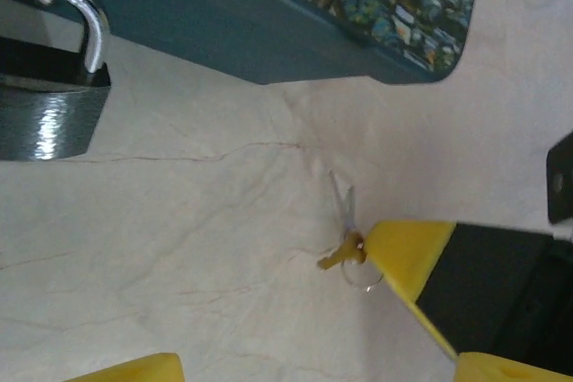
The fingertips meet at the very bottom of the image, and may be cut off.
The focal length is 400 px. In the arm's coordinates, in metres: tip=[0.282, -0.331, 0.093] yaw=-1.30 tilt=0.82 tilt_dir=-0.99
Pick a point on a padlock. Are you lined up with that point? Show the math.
Padlock: pixel (43, 121)
Where the gripper would land if lowered vertically: (175, 291)
Gap right in the picture ~ -0.037 m
Gap up in the picture ~ 0.058 m
Picture right, in the arm's axes = (cos(yaw), sin(yaw)) = (cos(-1.30), sin(-1.30)) = (0.267, -0.964)
Picture up, in the arm's axes = (-sin(yaw), cos(yaw)) = (0.964, 0.267)
Move = gap right * picture right + gap up * picture up = -0.037 * (0.267, -0.964) + 0.058 * (0.964, 0.267) = (0.046, 0.051) m
Goal = tip + move = (0.282, -0.331) + (0.046, 0.051) = (0.328, -0.280) m
Length of the move = sqrt(0.046**2 + 0.051**2) = 0.069 m
Lined up (within 0.02 m)? 0.069 >= 0.02, so no
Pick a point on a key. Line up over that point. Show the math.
Key: pixel (344, 245)
Where the gripper would land if lowered vertically: (175, 291)
Gap right in the picture ~ 0.087 m
Gap up in the picture ~ 0.000 m
Picture right, in the arm's axes = (cos(yaw), sin(yaw)) = (cos(-1.30), sin(-1.30)) = (0.267, -0.964)
Picture up, in the arm's axes = (-sin(yaw), cos(yaw)) = (0.964, 0.267)
Move = gap right * picture right + gap up * picture up = 0.087 * (0.267, -0.964) + 0.000 * (0.964, 0.267) = (0.023, -0.084) m
Goal = tip + move = (0.282, -0.331) + (0.023, -0.084) = (0.305, -0.415) m
Length of the move = sqrt(0.023**2 + (-0.084)**2) = 0.087 m
Already lined up (within 0.02 m)? 0.087 >= 0.02, so no
